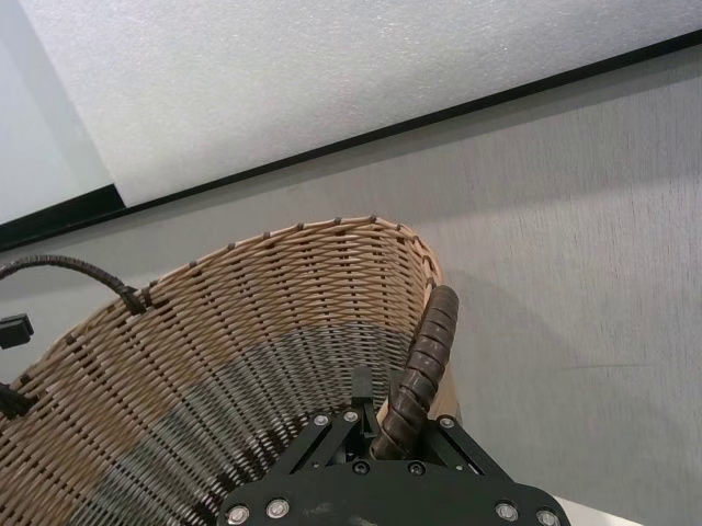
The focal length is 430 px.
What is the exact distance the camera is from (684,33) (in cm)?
36.2

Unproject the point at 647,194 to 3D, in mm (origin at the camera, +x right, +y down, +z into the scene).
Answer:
(302, -72, 436)

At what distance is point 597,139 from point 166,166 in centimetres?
60.0

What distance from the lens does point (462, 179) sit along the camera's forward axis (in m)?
0.50

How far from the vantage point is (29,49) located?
2.270 ft

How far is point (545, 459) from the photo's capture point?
2.091ft

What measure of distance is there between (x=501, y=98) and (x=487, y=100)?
0.54 inches

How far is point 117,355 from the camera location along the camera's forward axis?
0.40m

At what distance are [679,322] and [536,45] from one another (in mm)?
337

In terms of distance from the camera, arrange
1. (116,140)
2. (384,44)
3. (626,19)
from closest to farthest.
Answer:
(626,19)
(384,44)
(116,140)

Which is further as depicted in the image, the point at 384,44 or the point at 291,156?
the point at 291,156

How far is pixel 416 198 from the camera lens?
1.777ft

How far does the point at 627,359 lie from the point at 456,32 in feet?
1.39

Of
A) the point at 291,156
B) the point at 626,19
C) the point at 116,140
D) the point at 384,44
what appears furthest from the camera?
the point at 116,140

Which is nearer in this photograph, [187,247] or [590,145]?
[590,145]

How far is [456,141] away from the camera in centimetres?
48.8

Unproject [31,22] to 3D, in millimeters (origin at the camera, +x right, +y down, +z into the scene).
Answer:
(-486, -370, 652)

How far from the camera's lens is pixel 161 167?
69.0cm

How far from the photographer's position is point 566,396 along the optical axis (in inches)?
22.70

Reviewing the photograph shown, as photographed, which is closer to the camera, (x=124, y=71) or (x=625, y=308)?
(x=625, y=308)

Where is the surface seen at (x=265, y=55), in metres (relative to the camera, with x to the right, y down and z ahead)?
(-0.103, -0.255, 0.522)

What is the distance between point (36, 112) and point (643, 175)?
3.127ft

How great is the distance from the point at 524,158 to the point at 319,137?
245mm
